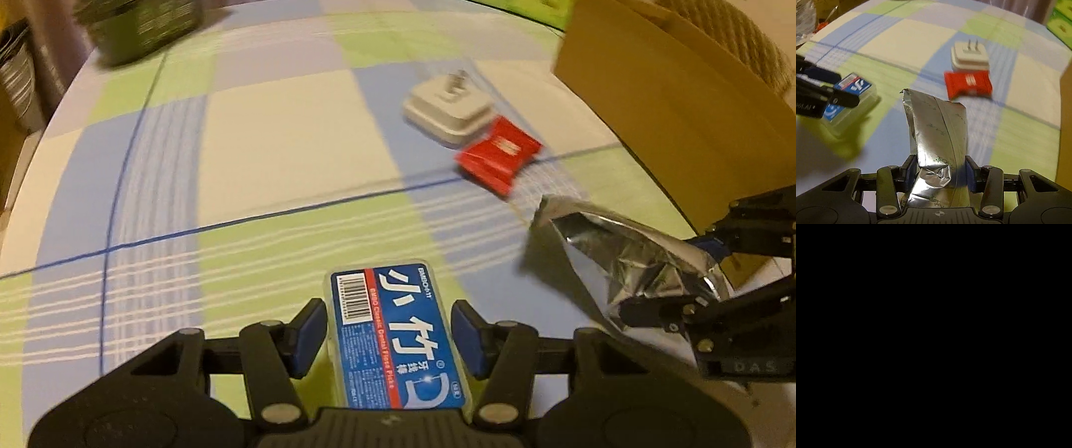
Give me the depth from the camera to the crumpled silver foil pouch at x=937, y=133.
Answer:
Approx. 0.112 m
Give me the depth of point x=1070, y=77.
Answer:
Approx. 0.241 m
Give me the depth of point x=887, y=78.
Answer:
Approx. 0.269 m
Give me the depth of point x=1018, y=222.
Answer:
Approx. 0.046 m
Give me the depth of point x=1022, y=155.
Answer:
Approx. 0.201 m
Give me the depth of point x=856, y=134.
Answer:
Approx. 0.207 m
